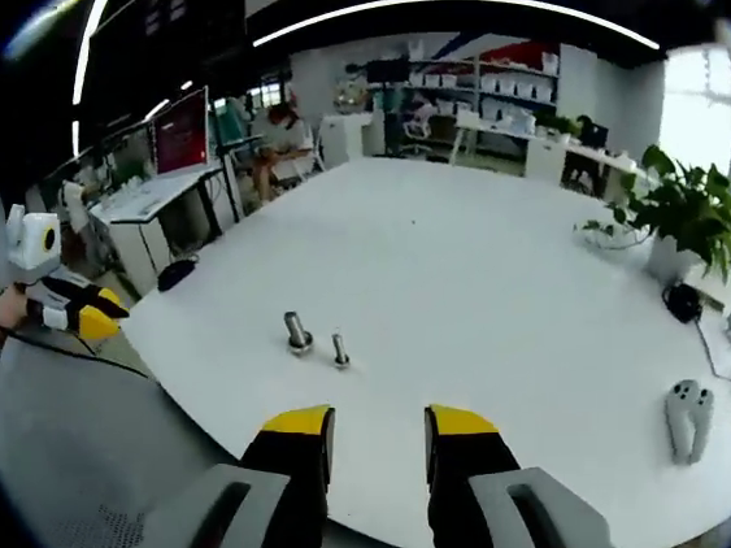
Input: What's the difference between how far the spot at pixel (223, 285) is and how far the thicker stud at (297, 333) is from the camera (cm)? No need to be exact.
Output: 17 centimeters
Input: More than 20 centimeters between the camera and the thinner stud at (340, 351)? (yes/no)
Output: Yes
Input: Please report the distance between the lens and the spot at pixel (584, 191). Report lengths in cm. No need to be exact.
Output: 262 centimeters
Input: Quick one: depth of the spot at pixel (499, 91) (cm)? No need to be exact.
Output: 368 centimeters
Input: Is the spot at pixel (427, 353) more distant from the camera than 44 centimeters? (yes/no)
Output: No
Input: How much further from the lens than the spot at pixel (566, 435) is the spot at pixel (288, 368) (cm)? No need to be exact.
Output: 13 centimeters
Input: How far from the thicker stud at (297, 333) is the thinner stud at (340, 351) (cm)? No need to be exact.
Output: 6 centimeters
